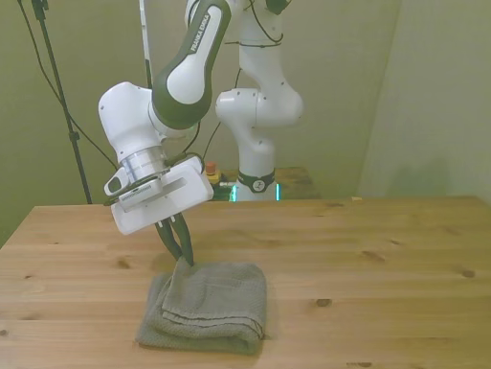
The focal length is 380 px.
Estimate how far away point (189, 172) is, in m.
0.656
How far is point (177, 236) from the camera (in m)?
0.698
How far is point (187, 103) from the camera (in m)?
0.596
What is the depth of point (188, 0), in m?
0.716
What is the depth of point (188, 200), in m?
0.668
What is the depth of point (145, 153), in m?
0.660
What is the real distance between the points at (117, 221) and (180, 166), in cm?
17.0
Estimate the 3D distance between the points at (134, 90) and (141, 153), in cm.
12.0
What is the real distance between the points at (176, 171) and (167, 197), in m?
0.052
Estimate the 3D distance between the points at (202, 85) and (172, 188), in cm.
18.0
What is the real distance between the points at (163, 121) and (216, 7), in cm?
22.5
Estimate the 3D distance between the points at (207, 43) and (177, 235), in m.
0.333
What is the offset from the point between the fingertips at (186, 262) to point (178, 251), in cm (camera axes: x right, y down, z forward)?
-1.5, -2.0, -0.1
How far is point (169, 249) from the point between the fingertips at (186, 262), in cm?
3.9
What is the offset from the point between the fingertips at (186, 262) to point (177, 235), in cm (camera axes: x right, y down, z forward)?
-1.5, -5.1, -1.8
